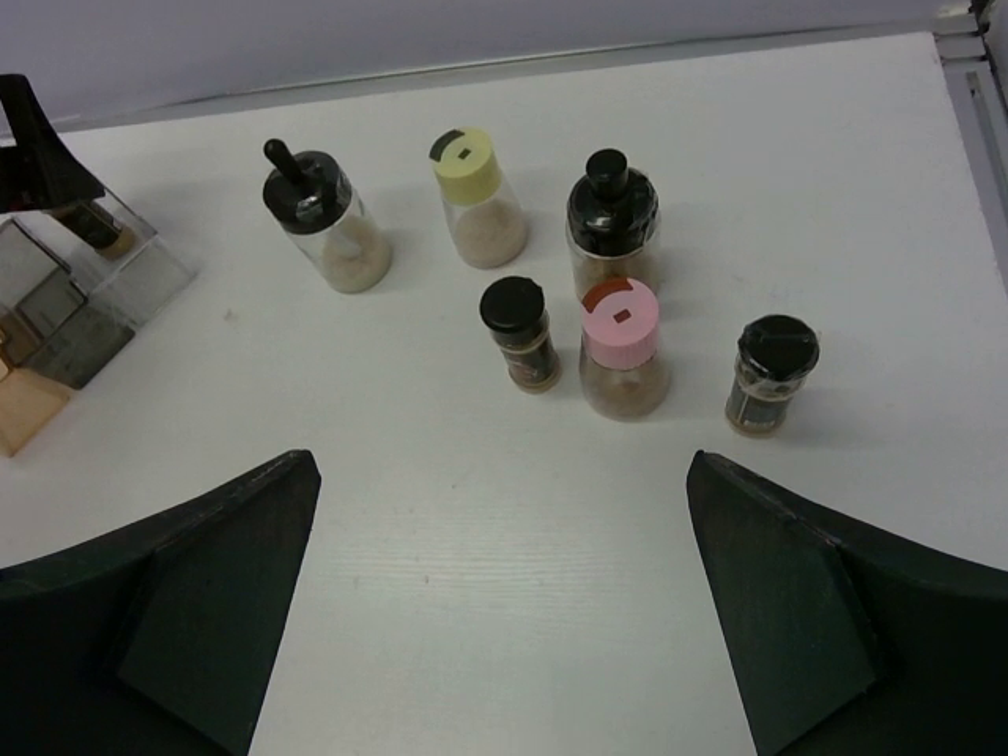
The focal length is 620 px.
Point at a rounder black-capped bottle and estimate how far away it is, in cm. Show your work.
Position in the image: (615, 219)
Edge pixels: (567, 226), (658, 217)
Size in the image = √((658 − 567)² + (226 − 217)²) = 91 px
Real size ≈ 5.7 cm
Distance from the camera = focal length × real size ÷ size in the image = 620 × 5.7 ÷ 91 = 38.8 cm
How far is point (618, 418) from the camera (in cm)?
44.4
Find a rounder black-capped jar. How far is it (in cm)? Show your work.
Position in the image: (512, 306)
Edge pixels: (494, 341), (548, 328)
Size in the image = √((548 − 494)² + (341 − 328)²) = 56 px
Real size ≈ 3.5 cm
Distance from the camera = focal length × real size ÷ size in the image = 620 × 3.5 ÷ 56 = 38.8 cm
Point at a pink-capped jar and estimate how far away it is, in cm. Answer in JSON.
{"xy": [624, 369], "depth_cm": 38.1}
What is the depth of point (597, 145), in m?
0.549
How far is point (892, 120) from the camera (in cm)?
49.9
